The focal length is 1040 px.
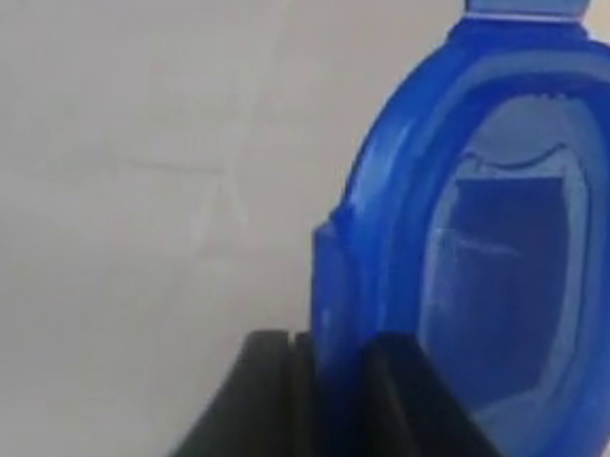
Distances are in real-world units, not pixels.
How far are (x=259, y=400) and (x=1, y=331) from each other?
409 millimetres

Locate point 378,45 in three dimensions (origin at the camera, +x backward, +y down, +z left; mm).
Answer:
(-610, -108, -43)

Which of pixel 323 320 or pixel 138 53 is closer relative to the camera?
pixel 323 320

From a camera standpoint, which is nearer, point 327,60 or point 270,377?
point 270,377

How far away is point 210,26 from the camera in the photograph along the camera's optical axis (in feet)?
1.85

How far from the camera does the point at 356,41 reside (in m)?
0.60

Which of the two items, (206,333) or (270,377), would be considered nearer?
(270,377)

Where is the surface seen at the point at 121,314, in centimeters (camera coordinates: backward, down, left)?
(-51.7, 4.2, 8.9)

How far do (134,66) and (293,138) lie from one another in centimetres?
9.5

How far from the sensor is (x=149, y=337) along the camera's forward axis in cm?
52.1

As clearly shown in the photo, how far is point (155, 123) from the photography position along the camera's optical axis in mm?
540

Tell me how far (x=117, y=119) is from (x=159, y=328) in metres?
0.11

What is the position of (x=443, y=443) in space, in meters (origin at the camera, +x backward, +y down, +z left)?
(-0.092, 0.019, -0.012)

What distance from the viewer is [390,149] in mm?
132

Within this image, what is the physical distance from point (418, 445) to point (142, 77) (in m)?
0.47

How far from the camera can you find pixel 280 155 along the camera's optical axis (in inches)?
22.42

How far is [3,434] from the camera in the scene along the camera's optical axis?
483 millimetres

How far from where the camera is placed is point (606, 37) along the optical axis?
22.67 inches

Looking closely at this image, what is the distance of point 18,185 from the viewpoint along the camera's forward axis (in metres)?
0.50

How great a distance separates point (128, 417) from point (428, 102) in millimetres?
403

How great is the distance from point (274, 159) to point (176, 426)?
0.490 feet
